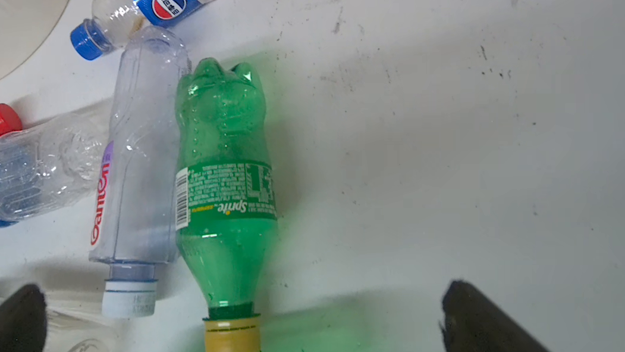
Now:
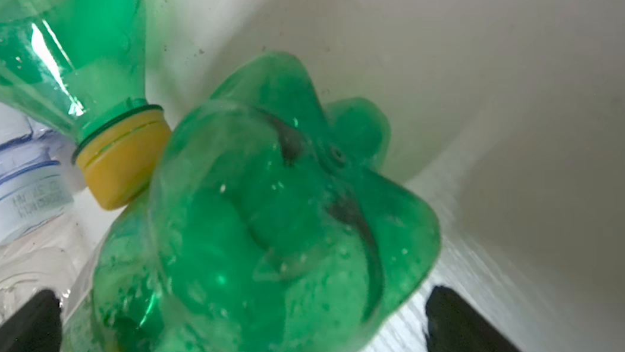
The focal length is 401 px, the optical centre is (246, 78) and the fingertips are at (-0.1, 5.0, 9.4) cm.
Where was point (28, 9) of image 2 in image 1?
[237, 233]
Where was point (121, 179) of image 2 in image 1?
out of view
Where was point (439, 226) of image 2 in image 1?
out of view
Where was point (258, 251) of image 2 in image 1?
out of view
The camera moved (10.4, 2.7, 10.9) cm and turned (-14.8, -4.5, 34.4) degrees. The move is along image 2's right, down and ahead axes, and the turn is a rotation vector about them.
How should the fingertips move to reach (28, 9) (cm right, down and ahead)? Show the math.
Same point in image 1: (237, 233)
Lens distortion: small
Corrected for the turn = (237, 233) rotated by (14.8, 4.5, -34.4) degrees = (322, 100)
Disparity in x = 322 - 28 = 294 px
Pixels from centre = 322 - 246 = 76 px
Depth = (focal length × move right - pixels from centre × move ahead) / disparity = (401 × 10.4 - 76 × 10.9) / 294 = (4170.4 - 828.4) / 294 = 3342 / 294 = 11.4 cm
Right of the camera ≈ -6.2 cm
Down from the camera ≈ -1.8 cm
Offset = (right, down, depth) - fingertips = (-6.2, -1.8, 11.4) - (-0.1, 5.0, 9.4) = (-6.1, -6.8, 2.0) cm
Would the fingertips close on that exact spot? no
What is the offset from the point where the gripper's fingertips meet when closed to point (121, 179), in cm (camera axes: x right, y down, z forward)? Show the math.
Same point in image 1: out of view, so can't triangulate
Depth by eye ≈ 12.0 cm
Right of the camera ≈ -3.8 cm
Down from the camera ≈ 2.8 cm
Offset = (right, down, depth) - fingertips = (-3.8, 2.8, 12.0) - (-0.1, 5.0, 9.4) = (-3.7, -2.2, 2.6) cm
Would the fingertips close on that exact spot? no
